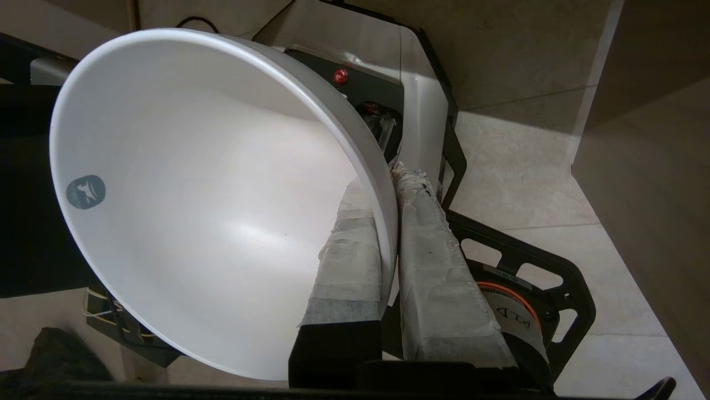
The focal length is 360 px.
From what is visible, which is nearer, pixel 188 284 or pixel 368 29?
pixel 188 284

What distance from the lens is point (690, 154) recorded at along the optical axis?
0.371 meters

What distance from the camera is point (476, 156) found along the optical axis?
2.991ft

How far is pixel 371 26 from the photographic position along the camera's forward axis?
669mm

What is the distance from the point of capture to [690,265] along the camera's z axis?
336mm

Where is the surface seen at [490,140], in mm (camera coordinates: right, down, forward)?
(330, -148, 885)

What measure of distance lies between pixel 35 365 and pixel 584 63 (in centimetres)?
268.8

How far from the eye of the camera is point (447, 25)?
2.699ft

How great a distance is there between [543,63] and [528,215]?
0.368m

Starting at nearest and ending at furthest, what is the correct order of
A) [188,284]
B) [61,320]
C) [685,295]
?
[188,284] → [685,295] → [61,320]

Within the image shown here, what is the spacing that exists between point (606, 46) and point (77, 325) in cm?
237.6

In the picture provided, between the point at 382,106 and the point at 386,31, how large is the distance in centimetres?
15.2

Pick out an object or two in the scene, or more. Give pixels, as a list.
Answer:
- glossy white round bowl [194, 211]

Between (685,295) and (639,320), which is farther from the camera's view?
(639,320)

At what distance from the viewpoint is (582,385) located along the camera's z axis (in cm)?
104.3

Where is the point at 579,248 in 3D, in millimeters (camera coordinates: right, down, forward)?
(570, 123, 908)

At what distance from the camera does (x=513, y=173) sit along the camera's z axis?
89.5cm

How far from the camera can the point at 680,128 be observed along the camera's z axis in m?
0.399
